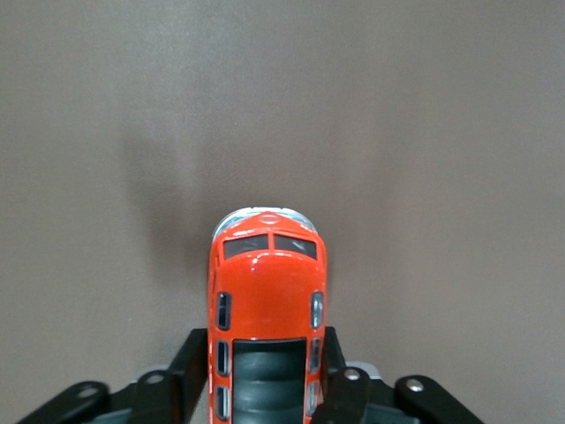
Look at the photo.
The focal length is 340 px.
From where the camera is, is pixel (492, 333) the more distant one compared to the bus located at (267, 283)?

yes

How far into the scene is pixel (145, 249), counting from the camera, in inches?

~6.6 inches

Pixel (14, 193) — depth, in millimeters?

~158 millimeters

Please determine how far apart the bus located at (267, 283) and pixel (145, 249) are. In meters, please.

~0.077 meters

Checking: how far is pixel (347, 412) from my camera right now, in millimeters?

~89 millimeters

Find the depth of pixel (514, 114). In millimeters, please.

~184 millimeters

